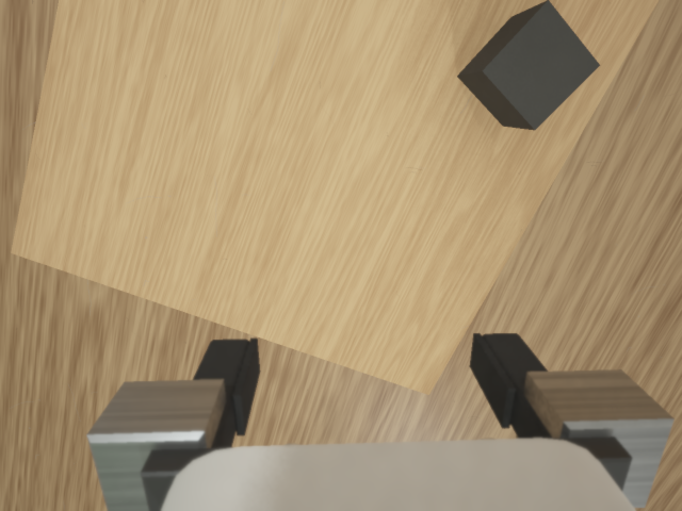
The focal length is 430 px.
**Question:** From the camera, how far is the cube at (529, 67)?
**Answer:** 18.6 cm

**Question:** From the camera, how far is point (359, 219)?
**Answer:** 24.5 cm

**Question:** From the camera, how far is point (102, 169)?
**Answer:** 22.9 cm

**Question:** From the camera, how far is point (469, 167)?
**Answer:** 23.7 cm

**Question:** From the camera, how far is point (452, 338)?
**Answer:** 27.3 cm

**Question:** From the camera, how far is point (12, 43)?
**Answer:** 20.7 cm

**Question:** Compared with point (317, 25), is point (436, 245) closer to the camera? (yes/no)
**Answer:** no

